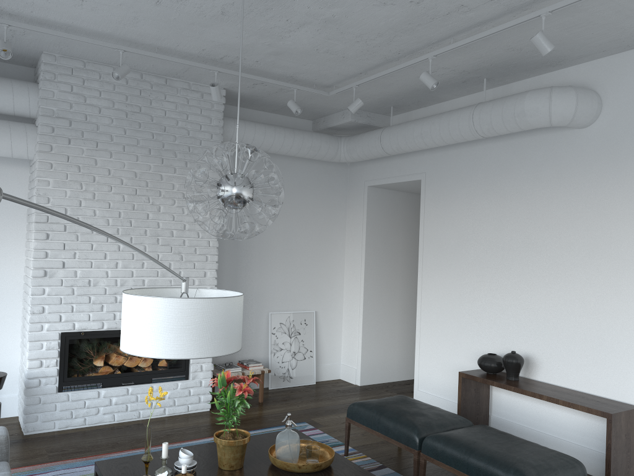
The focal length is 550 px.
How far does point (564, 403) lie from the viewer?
3.97 meters

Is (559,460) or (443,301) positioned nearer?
(559,460)

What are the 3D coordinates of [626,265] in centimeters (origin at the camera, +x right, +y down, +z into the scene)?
(229, 20, 406)

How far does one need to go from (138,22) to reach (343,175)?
3.56 m

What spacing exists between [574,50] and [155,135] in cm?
363

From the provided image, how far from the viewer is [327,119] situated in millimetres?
6492

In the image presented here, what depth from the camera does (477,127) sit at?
4.79m

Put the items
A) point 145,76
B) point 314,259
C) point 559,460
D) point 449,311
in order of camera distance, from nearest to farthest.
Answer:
point 559,460 < point 145,76 < point 449,311 < point 314,259

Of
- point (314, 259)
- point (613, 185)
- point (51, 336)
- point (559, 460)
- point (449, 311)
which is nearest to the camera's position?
point (559, 460)

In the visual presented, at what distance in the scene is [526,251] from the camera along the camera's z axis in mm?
4791

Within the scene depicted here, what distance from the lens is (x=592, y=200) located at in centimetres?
431

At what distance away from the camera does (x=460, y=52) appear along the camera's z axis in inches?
169

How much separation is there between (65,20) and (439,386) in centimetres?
463

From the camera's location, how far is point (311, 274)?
679 centimetres

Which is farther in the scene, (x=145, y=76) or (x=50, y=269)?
(x=145, y=76)

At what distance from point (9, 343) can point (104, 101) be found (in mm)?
2369

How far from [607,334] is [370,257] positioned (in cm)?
307

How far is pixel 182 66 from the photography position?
490 cm

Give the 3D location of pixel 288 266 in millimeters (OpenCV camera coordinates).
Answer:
(-346, 339, 6603)

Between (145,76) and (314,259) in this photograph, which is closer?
(145,76)

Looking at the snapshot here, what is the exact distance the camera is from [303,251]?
6.71m

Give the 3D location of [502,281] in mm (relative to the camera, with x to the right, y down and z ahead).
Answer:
(1685, 391, 4990)

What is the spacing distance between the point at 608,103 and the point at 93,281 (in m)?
4.50
